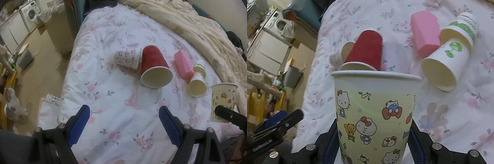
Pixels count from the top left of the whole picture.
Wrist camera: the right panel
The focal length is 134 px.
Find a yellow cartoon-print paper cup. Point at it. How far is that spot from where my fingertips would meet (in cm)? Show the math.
Where the fingertips would meet: pixel (375, 123), depth ≈ 12.9 cm
Yellow cartoon-print paper cup: pixel (375, 120), depth ≈ 7.6 cm
Forward = object depth - fingertip depth = 7.6 - 12.9 = -5.3 cm
Right of the fingertips ≈ 0.0 cm
Down from the fingertips ≈ -1.7 cm
Straight-line distance = √(forward² + right² + down²) = √((-5.3)² + 0.0² + (-1.7)²) = 5.6 cm
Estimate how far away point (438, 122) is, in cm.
20.0
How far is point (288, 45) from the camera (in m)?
2.279
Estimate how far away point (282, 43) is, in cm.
215.8
